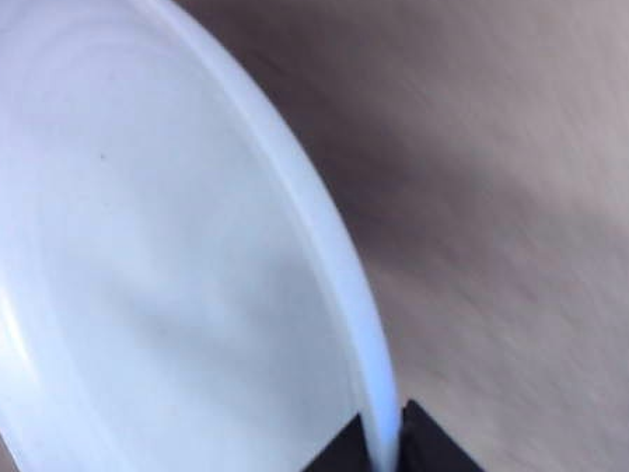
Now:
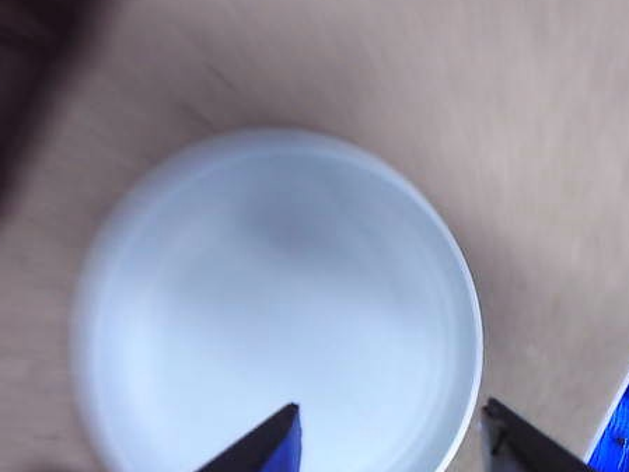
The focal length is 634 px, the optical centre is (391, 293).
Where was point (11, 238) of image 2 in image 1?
hidden
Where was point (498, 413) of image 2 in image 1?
on the gripper
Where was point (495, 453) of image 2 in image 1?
on the gripper
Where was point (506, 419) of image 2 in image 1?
on the gripper
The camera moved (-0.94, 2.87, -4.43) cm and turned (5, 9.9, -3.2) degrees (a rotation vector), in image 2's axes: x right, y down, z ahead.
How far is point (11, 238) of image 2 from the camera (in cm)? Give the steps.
Same point in image 1: hidden, so can't triangulate
Estimated depth ≈ 35.1 cm
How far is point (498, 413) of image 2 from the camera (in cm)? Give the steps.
Same point in image 1: it moves with the camera, so can't triangulate
Estimated depth ≈ 12.3 cm
